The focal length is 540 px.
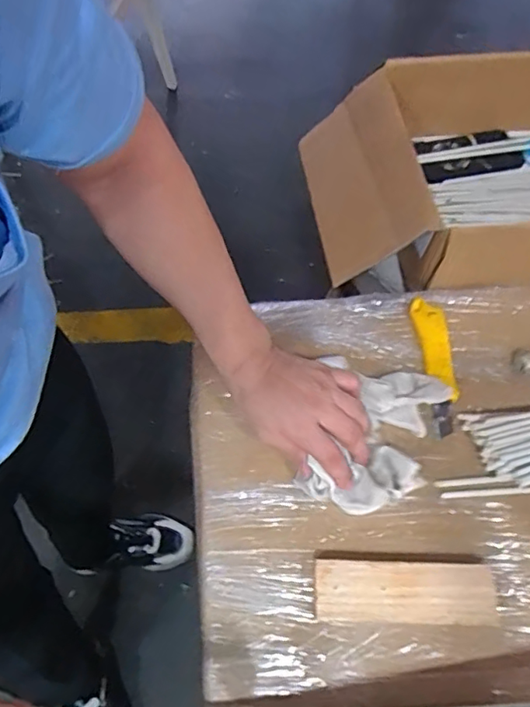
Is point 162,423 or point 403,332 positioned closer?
point 403,332

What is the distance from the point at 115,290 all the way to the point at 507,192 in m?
1.205

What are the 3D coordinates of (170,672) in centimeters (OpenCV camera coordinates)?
(-20.0, 67.5, 113.2)

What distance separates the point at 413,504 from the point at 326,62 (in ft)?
7.552

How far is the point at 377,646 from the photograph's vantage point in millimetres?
495

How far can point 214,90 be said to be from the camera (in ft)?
7.157

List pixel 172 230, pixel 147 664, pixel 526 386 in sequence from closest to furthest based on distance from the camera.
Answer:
pixel 172 230, pixel 526 386, pixel 147 664

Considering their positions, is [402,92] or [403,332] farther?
[402,92]

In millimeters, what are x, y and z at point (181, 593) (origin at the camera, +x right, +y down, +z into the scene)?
(-191, 548, 1222)

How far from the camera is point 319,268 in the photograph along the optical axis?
1.672 metres

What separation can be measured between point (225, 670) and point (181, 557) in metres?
0.768

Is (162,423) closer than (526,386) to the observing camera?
No

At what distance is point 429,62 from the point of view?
0.746 m

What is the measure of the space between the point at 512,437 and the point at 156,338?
3.687ft

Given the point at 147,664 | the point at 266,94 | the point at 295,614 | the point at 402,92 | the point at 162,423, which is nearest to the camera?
the point at 295,614

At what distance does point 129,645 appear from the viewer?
117.5 cm

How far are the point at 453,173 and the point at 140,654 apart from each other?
3.725ft

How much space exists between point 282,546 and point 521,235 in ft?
1.432

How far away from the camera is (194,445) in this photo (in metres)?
0.589

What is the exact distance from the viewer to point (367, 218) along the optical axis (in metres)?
0.669

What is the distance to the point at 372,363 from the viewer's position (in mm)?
632

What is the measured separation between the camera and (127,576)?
125.2 centimetres

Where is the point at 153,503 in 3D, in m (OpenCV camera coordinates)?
(-0.277, 0.371, 1.328)
